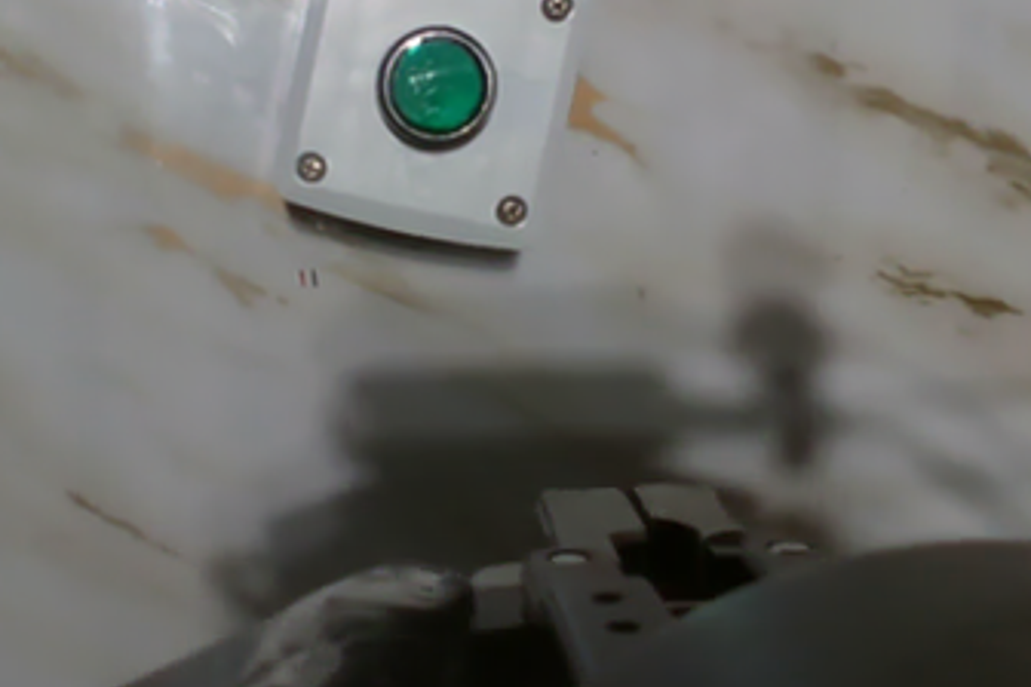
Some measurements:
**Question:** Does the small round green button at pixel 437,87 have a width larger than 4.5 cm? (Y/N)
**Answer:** N.

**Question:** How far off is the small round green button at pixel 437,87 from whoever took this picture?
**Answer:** 34 cm.

